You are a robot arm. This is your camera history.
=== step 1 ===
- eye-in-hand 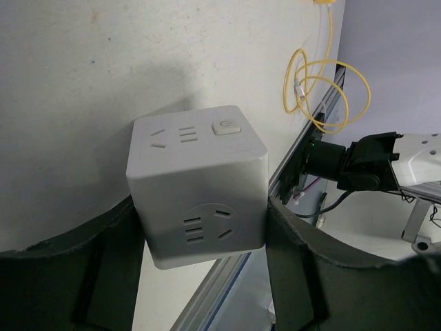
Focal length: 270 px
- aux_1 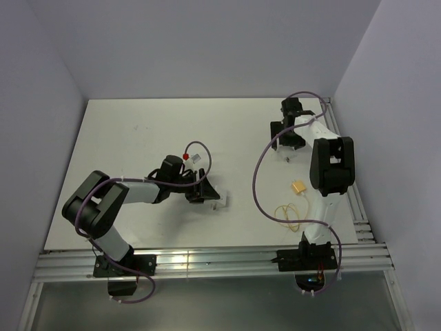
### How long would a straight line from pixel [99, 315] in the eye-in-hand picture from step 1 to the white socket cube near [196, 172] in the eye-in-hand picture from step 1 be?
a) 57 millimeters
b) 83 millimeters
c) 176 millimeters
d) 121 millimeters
a

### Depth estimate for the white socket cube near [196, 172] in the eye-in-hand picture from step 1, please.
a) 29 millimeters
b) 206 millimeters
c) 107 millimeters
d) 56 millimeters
c

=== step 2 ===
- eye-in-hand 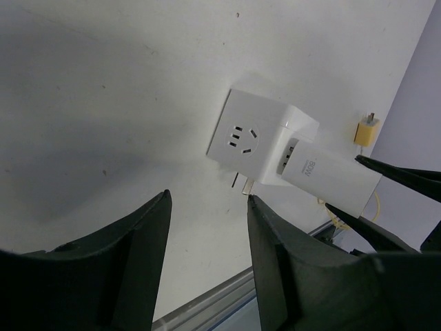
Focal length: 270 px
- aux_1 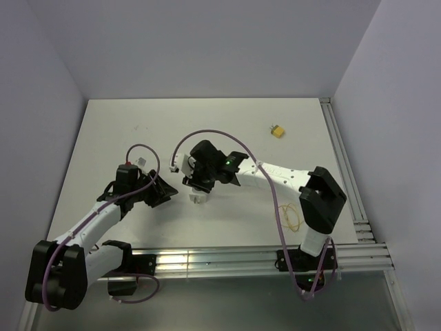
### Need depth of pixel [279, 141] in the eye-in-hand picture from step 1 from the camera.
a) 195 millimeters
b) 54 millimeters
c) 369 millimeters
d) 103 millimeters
c

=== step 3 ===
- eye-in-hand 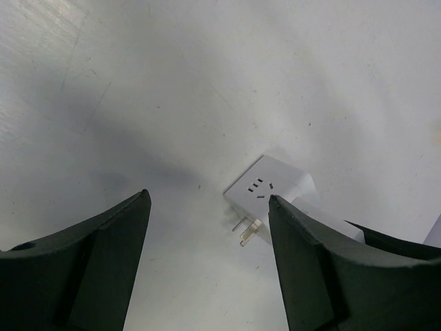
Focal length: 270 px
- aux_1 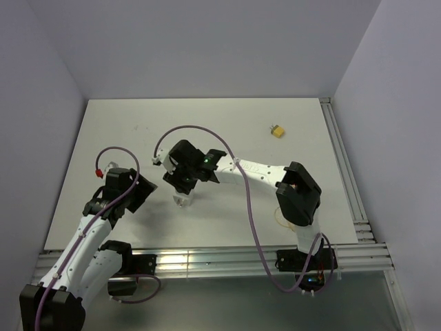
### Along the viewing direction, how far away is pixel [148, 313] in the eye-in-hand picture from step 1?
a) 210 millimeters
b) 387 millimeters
a

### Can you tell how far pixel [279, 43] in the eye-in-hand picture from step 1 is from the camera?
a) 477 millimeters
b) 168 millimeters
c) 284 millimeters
c

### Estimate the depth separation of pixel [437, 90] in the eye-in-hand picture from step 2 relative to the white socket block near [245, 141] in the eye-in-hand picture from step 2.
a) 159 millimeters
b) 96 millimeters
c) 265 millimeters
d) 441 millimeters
d

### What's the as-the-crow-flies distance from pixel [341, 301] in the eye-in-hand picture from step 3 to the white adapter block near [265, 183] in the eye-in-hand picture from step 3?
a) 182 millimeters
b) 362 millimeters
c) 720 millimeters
a

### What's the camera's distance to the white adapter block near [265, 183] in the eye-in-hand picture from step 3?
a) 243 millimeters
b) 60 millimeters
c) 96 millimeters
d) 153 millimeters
a

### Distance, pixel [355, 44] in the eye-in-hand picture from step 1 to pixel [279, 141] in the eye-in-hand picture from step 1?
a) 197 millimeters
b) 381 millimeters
b

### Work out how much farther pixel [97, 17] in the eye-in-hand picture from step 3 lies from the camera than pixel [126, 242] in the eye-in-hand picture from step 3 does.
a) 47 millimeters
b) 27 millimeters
a

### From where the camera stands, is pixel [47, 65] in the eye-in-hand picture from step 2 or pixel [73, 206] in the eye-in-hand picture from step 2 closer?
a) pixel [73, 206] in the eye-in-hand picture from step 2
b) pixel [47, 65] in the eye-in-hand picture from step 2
b

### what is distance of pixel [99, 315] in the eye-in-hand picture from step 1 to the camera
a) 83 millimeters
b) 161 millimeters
a

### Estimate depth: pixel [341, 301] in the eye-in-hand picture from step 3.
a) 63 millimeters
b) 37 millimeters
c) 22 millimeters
a

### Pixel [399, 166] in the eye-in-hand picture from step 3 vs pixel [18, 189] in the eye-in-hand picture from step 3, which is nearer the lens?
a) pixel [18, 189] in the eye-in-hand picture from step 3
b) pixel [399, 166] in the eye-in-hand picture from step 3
a

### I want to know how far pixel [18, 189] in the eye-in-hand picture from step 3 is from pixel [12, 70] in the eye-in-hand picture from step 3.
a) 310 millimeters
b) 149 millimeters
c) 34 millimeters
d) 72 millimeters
d

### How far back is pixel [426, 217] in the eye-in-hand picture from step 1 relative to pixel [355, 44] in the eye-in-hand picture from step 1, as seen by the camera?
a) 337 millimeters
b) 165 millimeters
b

